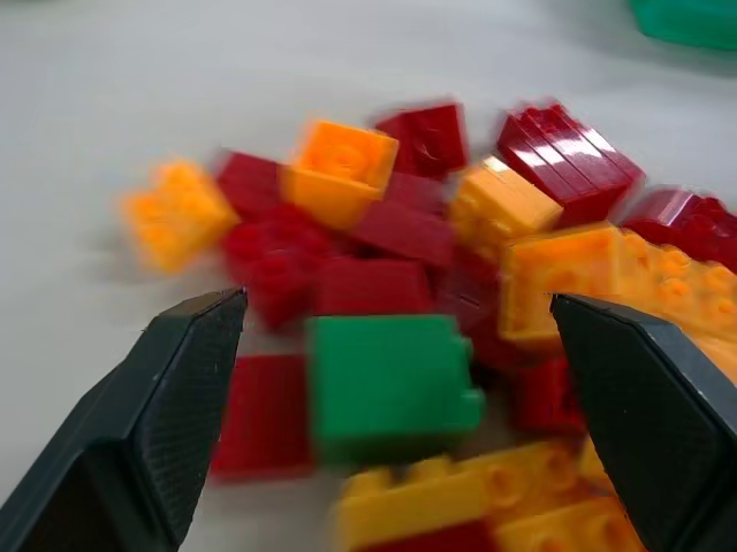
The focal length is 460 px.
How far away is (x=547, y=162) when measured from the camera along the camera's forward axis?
17.7 centimetres

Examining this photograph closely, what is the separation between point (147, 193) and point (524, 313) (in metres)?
0.130

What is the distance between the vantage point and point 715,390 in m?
0.063

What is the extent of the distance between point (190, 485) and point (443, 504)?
0.200 ft

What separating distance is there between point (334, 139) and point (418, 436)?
105mm

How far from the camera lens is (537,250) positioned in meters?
0.144

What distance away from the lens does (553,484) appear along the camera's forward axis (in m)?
0.113

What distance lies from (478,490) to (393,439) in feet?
0.076

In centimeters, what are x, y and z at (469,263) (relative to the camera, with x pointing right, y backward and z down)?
(3.6, -16.1, -0.5)

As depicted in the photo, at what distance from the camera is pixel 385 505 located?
10.4cm

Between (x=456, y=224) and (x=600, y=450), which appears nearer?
(x=600, y=450)

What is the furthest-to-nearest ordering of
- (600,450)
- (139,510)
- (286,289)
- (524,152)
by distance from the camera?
(524,152) > (286,289) > (600,450) > (139,510)

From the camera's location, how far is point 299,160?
6.17 inches

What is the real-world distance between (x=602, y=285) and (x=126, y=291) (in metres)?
0.148

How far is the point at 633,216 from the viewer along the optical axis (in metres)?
0.172

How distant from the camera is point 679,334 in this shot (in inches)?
2.88

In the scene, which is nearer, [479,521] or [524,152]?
[479,521]

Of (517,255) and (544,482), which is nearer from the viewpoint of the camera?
(544,482)

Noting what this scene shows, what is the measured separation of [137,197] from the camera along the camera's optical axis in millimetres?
156

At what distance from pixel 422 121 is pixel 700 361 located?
15.4 centimetres

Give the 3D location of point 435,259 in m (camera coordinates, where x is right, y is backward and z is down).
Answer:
(0.021, -0.145, -0.006)

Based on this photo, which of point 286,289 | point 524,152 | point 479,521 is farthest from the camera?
point 524,152

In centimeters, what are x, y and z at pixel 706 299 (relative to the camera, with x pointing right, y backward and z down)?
(10.7, -14.2, 0.7)
